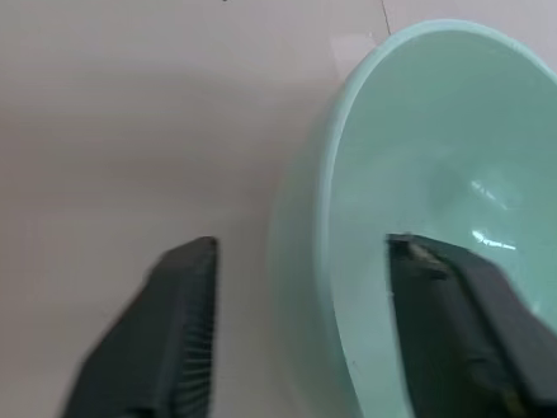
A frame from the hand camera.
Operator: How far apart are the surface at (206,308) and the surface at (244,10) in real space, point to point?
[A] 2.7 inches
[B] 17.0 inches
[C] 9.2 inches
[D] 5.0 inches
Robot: D
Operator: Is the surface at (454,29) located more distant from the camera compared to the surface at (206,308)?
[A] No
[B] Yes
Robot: B
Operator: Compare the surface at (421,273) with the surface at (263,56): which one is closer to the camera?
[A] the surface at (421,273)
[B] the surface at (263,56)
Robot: A
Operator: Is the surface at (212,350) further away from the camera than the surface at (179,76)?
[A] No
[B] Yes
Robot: A
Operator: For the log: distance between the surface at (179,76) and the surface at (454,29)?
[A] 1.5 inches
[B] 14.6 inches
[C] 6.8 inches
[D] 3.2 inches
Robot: D
